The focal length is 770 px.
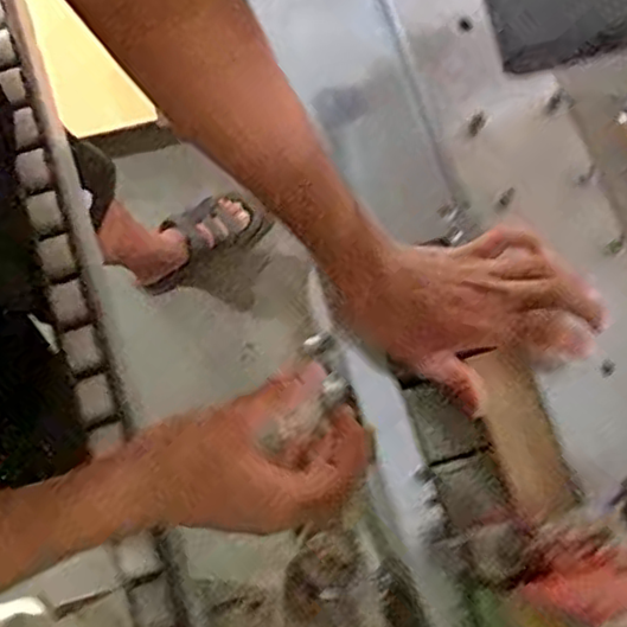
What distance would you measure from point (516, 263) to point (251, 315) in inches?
41.28

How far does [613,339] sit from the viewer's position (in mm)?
626

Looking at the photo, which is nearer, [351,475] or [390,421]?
[351,475]

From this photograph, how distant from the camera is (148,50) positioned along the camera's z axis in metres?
0.468

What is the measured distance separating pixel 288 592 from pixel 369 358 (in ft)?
0.925

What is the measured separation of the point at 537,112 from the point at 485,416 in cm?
26.0

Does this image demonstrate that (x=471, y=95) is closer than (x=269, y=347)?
Yes

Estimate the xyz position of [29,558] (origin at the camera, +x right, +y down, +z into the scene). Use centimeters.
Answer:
(-17.1, 14.8, 45.8)

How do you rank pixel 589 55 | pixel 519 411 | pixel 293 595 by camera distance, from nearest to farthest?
pixel 589 55 < pixel 519 411 < pixel 293 595

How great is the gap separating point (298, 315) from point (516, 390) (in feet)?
3.321

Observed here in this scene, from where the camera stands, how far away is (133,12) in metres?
0.451

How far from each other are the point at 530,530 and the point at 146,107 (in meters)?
1.251

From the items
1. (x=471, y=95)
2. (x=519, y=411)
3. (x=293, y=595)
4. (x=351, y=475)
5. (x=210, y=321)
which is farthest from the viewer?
(x=210, y=321)

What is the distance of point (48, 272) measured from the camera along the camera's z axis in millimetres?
638

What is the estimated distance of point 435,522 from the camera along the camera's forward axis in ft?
1.936

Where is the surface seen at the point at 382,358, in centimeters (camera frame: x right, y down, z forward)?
(5.6, 3.6, 62.6)

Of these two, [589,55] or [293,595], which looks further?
[293,595]

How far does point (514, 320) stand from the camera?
54.7 centimetres

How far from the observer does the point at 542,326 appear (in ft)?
1.865

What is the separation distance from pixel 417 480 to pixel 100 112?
115.2 cm

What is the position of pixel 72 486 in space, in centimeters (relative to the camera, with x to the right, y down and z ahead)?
(-14.9, 10.7, 47.0)

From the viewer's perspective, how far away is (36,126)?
2.182 ft

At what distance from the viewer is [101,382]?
2.009ft
